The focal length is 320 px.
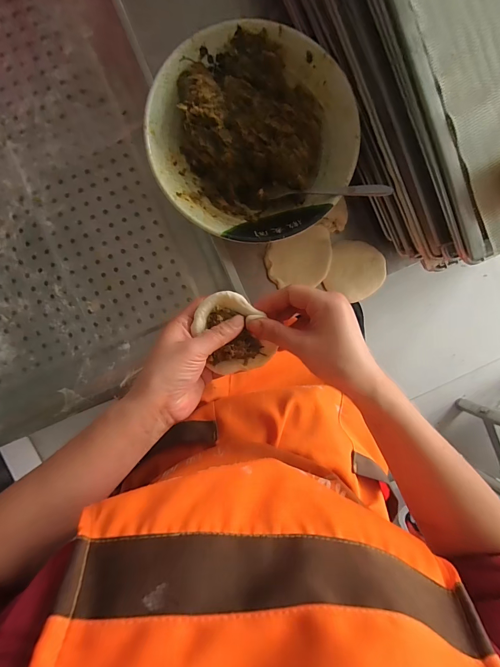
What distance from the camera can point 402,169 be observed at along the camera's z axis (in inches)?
13.30

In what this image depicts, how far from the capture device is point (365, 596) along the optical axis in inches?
6.57

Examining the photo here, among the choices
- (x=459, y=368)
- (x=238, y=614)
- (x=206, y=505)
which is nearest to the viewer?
(x=238, y=614)

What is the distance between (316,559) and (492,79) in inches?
15.82

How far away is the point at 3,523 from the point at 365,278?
43.3 cm

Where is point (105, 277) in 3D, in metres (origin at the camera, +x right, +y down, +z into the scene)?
(-0.180, -0.069, 0.402)

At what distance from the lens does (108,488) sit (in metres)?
0.27

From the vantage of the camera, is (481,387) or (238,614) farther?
(481,387)

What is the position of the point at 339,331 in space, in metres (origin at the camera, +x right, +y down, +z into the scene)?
(0.074, -0.002, 0.268)

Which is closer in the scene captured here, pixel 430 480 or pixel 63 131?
pixel 430 480

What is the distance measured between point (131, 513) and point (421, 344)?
126.0cm

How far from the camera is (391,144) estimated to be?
33.7cm

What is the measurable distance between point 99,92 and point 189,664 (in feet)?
1.70

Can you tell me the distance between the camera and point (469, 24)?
0.903 feet

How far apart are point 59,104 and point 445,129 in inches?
16.52

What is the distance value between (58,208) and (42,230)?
0.105 feet

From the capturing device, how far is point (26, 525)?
238 millimetres

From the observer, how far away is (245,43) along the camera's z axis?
0.33 metres

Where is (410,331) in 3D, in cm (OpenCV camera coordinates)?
(61.7, -0.9, 124.4)

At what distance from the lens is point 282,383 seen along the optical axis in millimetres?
468

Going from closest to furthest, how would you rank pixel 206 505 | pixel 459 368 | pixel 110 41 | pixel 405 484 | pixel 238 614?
pixel 238 614 < pixel 206 505 < pixel 405 484 < pixel 110 41 < pixel 459 368

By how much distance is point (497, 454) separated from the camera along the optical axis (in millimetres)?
1097

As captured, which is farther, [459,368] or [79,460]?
[459,368]
